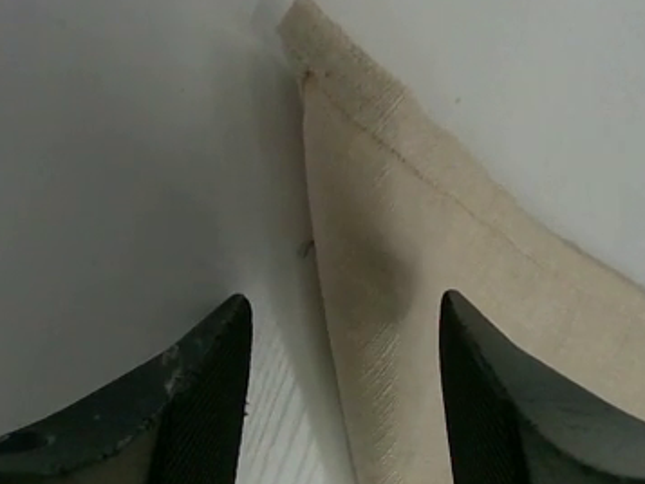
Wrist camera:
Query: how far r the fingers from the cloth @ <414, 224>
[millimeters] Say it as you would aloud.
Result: Forty-six millimetres
